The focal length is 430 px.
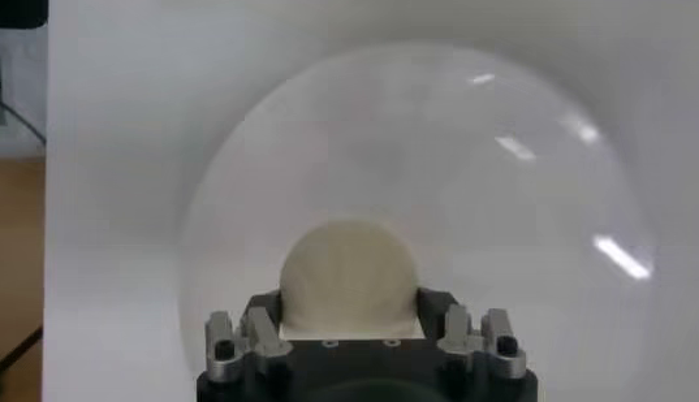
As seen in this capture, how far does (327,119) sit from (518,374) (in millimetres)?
187

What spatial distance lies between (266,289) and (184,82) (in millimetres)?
148

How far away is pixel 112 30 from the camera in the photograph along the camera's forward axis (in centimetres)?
27.4

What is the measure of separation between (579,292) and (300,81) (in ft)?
0.801

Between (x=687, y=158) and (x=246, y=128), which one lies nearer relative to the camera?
(x=246, y=128)

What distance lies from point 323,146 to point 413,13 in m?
0.113

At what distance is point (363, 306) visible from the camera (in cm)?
21.2

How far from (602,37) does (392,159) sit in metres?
0.179

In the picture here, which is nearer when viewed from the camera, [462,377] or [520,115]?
[462,377]

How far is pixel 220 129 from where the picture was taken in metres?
0.284

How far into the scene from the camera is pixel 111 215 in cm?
27.7

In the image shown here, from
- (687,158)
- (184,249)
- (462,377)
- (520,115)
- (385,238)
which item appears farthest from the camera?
(687,158)

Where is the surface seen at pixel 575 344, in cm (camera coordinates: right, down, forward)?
(16.2, 10.3, 31.2)

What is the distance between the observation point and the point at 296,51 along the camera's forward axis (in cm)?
28.9

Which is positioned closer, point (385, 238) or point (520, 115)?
point (385, 238)

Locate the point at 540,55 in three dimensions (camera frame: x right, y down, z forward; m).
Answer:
(0.136, -0.104, 0.309)

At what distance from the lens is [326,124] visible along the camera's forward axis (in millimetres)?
280

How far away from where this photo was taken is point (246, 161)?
27.0 centimetres

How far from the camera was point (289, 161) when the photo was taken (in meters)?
0.278

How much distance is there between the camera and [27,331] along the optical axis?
0.937m

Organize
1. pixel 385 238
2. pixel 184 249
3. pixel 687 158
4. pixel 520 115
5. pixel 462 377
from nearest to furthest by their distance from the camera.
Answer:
pixel 462 377
pixel 385 238
pixel 184 249
pixel 520 115
pixel 687 158

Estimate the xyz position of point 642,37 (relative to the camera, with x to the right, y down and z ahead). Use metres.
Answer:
(0.213, -0.119, 0.318)

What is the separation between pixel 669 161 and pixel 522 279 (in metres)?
0.142
